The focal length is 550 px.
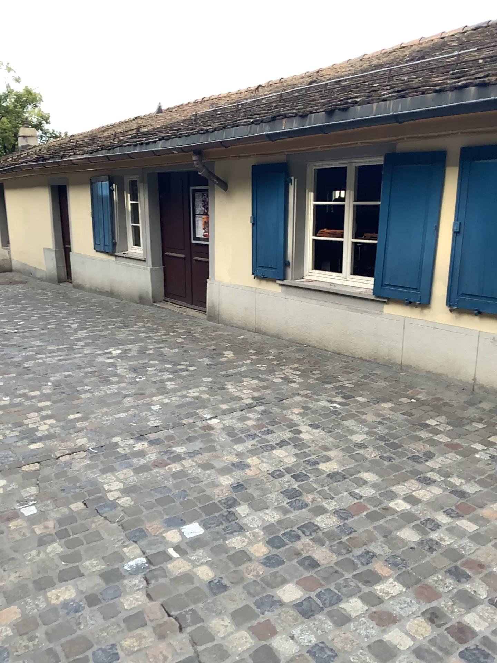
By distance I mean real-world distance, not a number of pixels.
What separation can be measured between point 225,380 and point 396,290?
1721 mm

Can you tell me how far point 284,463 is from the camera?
3.33m

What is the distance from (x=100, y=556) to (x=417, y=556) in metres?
1.41

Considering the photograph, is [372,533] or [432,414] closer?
[372,533]

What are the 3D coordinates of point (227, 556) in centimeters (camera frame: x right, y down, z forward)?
(-9, 104, 247)

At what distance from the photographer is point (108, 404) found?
4340mm

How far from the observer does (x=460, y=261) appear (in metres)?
4.36

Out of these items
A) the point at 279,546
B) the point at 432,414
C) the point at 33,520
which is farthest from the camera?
the point at 432,414

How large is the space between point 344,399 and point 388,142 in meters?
2.26

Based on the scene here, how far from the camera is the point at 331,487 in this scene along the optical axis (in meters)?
3.06

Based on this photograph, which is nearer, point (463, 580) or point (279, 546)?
point (463, 580)

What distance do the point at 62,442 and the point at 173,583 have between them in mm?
1628

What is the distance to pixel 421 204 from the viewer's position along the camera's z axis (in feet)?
15.0

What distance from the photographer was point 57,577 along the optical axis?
2.32 m

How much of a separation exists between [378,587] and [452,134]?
3.22 metres

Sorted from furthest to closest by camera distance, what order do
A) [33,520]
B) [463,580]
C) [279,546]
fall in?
[33,520] → [279,546] → [463,580]

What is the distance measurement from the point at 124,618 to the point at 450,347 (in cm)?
338

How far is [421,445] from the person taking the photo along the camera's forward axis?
3.57 m

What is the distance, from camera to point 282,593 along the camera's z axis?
2242 millimetres

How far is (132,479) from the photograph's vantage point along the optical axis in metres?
3.13

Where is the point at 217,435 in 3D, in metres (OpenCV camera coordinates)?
(-0.20, 0.75, 3.74)

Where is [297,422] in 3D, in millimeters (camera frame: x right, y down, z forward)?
(362, 705, 3957)
